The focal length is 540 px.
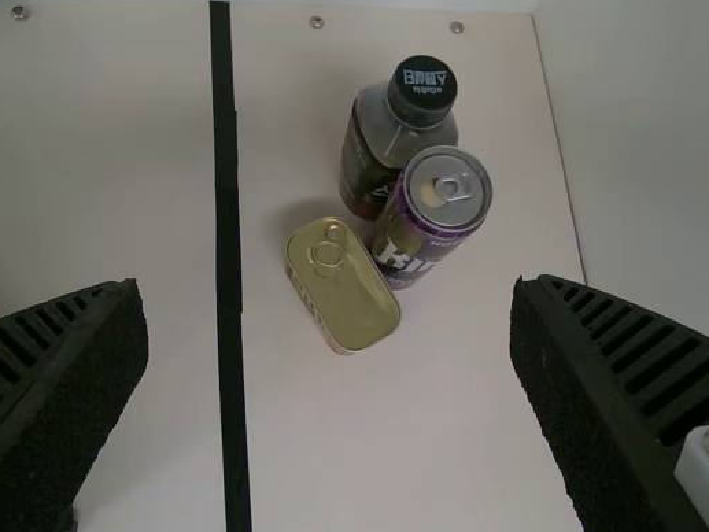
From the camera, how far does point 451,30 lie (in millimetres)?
529

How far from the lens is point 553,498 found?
0.427 meters

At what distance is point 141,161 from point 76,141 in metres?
0.055

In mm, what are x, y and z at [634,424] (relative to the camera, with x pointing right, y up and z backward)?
(38, -21, -71)

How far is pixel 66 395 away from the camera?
0.079 meters

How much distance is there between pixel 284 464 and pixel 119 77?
34.9 cm

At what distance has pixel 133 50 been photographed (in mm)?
472

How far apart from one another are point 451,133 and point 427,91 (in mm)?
47

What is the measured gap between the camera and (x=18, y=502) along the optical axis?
0.068 meters

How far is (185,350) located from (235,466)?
94 mm

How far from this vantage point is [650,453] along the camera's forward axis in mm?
67

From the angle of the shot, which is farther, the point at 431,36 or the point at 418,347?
the point at 431,36

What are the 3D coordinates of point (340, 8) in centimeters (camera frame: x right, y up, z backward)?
(-1.3, 24.8, -51.5)

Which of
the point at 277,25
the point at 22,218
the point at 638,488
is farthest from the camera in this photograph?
the point at 277,25

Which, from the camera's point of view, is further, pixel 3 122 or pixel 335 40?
pixel 335 40

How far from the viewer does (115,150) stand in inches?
17.58

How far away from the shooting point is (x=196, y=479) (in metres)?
0.392

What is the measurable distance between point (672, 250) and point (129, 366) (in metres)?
0.397

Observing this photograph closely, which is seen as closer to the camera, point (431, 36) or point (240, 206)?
point (240, 206)

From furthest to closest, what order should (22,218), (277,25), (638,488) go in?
(277,25)
(22,218)
(638,488)

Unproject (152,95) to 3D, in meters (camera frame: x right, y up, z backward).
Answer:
(-0.173, 0.147, -0.464)

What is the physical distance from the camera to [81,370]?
3.29 inches

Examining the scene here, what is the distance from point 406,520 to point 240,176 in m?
0.304
